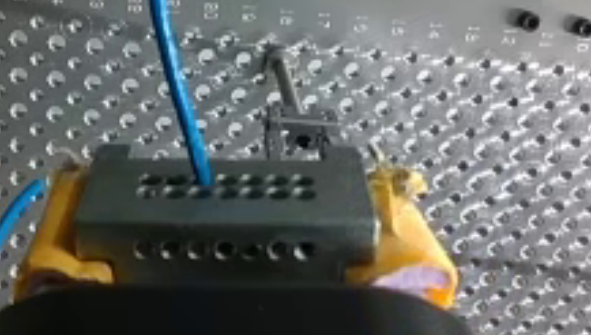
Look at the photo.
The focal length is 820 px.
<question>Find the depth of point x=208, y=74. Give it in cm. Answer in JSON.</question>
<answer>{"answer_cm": 46.2}</answer>
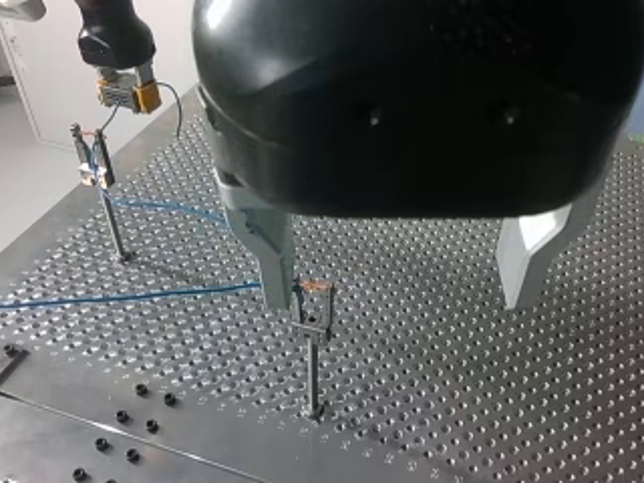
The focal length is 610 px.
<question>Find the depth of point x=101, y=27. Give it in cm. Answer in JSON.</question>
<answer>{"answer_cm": 53.1}</answer>
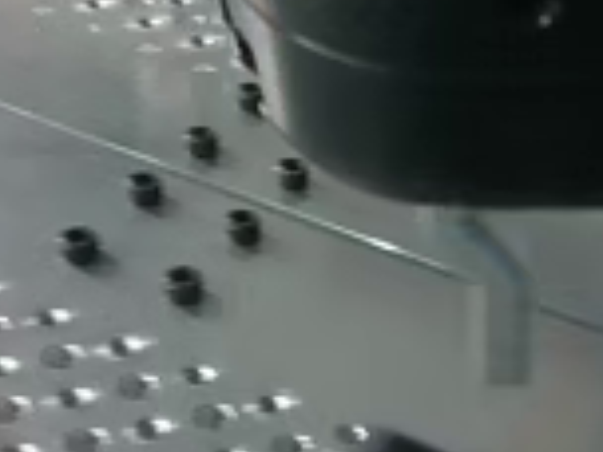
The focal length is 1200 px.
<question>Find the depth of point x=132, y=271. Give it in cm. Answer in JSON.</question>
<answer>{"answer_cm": 32.9}</answer>
